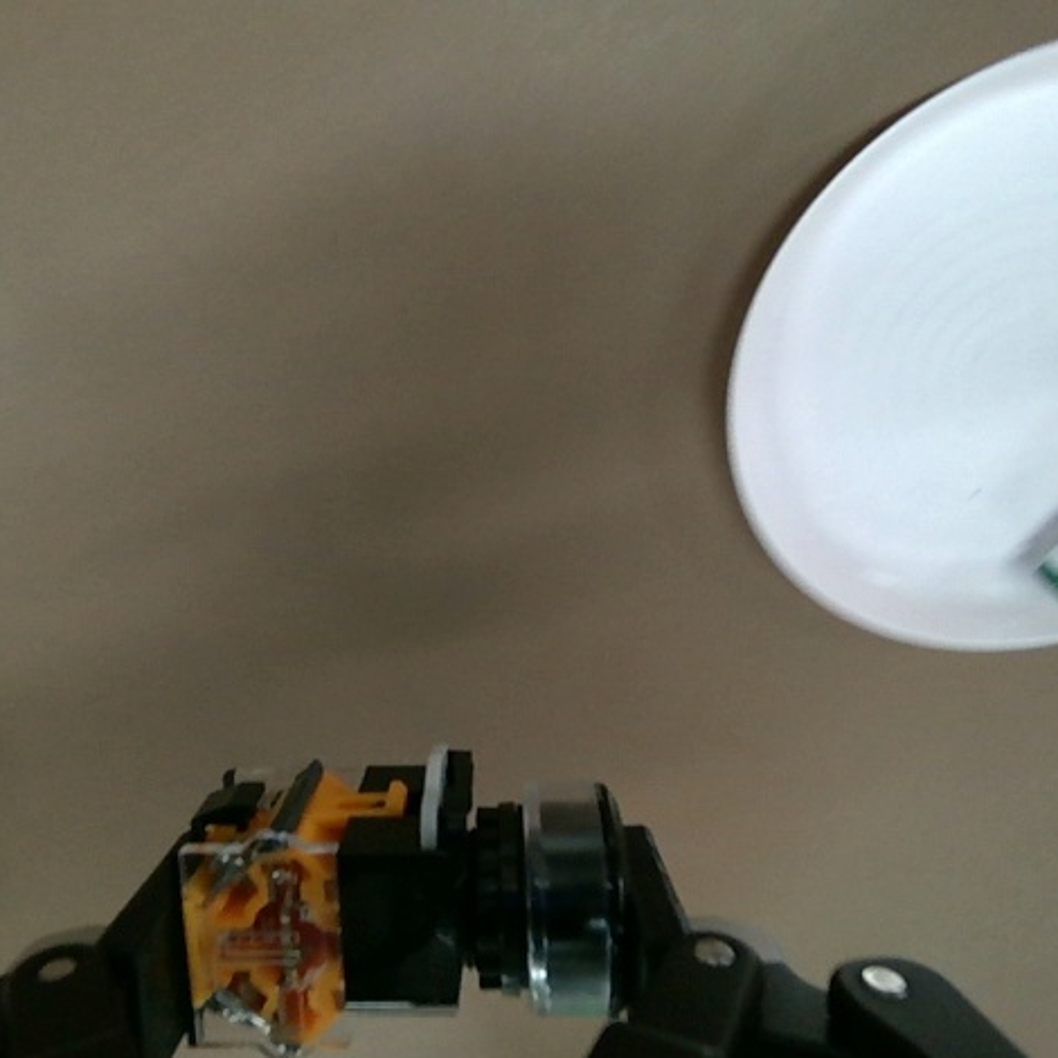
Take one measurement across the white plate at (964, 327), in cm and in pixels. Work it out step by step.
Real size: about 17.9 cm
Edges: (957, 84), (957, 647)
Size in the image = 647 - 84 = 563 px
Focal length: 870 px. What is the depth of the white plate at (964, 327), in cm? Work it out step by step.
Distance from the camera = focal length * real size / size in the image = 870 * 17.9 / 563 = 27.7 cm
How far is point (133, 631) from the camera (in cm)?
35.5
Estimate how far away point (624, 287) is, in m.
0.274
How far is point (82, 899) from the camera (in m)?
0.439
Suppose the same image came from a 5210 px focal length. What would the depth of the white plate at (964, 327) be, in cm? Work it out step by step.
Distance from the camera = focal length * real size / size in the image = 5210 * 17.9 / 563 = 165.6 cm
